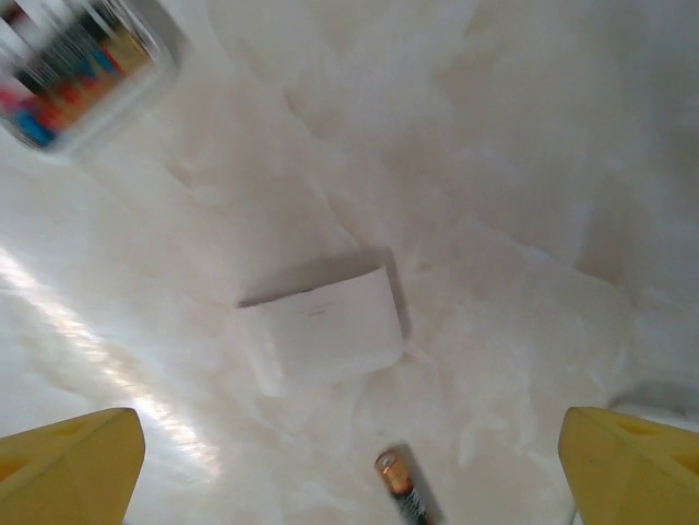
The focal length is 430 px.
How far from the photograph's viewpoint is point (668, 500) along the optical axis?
6.4 cm

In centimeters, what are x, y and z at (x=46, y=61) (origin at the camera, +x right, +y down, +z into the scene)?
(-8.6, -5.8, 12.1)

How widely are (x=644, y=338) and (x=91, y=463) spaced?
19.2cm

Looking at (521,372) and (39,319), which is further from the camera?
(521,372)

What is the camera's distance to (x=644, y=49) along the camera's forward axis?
0.152 m

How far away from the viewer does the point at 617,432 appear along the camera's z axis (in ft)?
0.250

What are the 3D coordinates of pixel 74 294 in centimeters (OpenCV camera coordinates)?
(-9.5, 0.9, 14.7)

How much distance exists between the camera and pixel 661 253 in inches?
6.56

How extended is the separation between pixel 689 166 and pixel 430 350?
4.75 inches

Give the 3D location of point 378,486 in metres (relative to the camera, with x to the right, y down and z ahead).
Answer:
(0.012, 0.088, 0.172)

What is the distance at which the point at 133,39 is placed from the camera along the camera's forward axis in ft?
0.404

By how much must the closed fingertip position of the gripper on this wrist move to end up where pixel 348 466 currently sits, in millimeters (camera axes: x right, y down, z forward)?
(-1, 43, 76)

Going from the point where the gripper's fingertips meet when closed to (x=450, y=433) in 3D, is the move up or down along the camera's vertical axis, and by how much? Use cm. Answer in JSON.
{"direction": "down", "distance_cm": 3.1}

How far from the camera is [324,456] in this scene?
16.7cm

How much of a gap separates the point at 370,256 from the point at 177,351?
7.7 centimetres

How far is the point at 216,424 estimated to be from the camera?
0.160m

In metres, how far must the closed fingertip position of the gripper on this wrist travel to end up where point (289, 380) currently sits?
0.071

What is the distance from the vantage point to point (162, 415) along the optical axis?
0.516 feet

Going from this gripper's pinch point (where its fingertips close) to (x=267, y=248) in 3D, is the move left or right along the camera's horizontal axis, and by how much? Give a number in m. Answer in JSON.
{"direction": "left", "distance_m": 0.030}

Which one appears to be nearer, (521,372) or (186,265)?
(186,265)

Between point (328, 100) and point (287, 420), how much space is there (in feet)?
0.384

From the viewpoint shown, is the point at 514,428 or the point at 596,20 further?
the point at 514,428

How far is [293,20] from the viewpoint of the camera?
0.454ft

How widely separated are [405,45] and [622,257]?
0.114m
